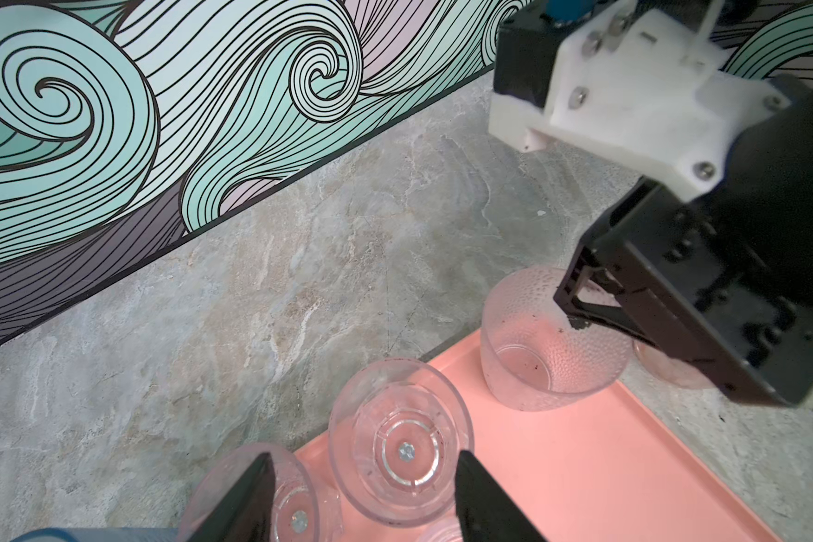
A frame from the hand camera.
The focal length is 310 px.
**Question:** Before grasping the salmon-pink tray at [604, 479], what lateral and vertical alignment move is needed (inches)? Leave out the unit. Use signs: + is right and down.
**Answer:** 6.7, 5.1

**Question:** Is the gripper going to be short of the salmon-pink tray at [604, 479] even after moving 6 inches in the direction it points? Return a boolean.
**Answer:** false

